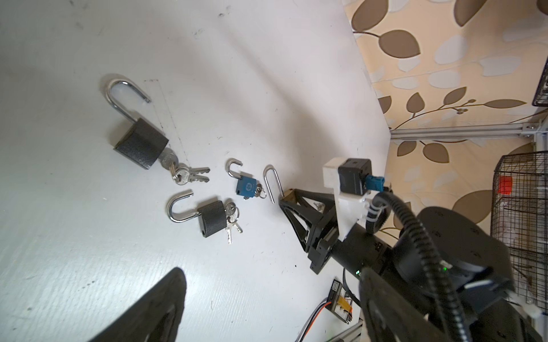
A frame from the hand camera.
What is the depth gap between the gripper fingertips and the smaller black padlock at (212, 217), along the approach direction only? 11.0 centimeters
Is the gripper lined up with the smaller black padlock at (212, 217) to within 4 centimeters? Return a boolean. False
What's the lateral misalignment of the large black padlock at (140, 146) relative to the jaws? 11.1 centimeters to the left
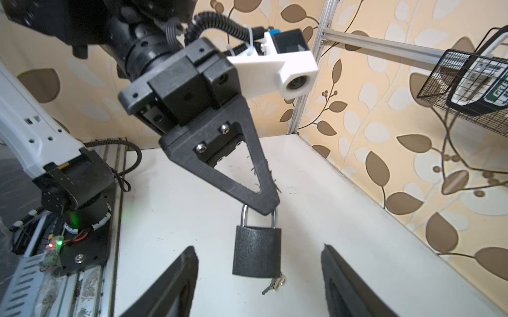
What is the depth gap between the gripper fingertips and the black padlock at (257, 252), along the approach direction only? 1.5 centimeters
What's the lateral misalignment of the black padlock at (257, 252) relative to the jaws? 0.1 centimeters to the left
